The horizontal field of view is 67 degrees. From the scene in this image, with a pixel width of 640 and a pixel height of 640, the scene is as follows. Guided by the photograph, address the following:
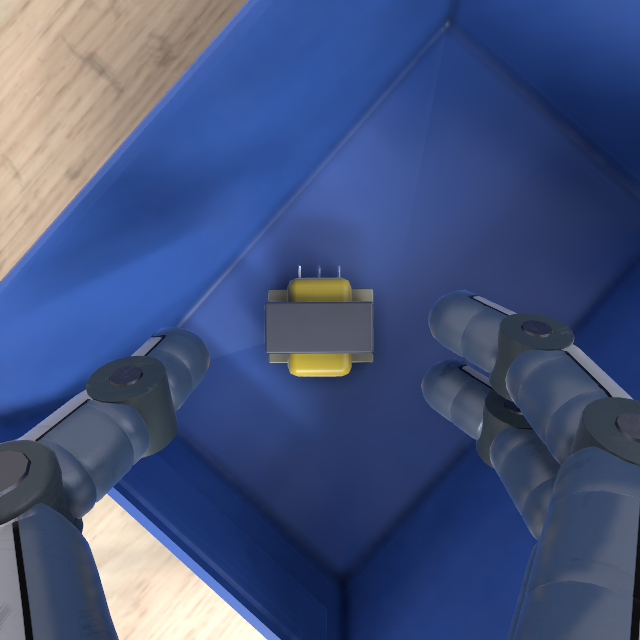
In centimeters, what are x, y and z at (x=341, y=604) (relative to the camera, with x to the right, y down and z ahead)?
(0.9, 12.1, 20.5)

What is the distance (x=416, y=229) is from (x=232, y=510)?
0.147 meters

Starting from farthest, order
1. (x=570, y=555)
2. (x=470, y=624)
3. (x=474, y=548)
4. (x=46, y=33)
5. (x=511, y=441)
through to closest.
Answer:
1. (x=46, y=33)
2. (x=474, y=548)
3. (x=470, y=624)
4. (x=511, y=441)
5. (x=570, y=555)

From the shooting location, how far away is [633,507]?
0.057 metres

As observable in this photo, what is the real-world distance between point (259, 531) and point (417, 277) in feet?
0.430

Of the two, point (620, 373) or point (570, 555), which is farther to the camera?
point (620, 373)

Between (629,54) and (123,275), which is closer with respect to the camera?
(123,275)

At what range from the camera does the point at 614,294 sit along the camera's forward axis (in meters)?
0.213

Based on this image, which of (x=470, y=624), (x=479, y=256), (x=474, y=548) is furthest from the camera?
(x=479, y=256)

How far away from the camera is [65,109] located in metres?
0.245

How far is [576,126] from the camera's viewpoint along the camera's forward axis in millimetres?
213

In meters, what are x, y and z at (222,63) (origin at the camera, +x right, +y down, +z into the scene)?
(-0.021, -0.056, 0.104)

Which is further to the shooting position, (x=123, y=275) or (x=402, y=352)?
(x=402, y=352)

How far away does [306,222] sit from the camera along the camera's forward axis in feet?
0.724

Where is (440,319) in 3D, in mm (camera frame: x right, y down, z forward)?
(27, 0, 106)

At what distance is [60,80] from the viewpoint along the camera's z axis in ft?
0.802

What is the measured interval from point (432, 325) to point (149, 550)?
8.37 inches

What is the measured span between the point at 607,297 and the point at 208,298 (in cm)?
18.0

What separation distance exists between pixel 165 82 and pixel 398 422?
0.204 meters

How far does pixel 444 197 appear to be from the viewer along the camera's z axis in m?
0.219

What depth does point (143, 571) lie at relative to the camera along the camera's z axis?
24.6cm

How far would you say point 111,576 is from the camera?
246 mm

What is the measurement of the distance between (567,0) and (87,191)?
0.172 metres
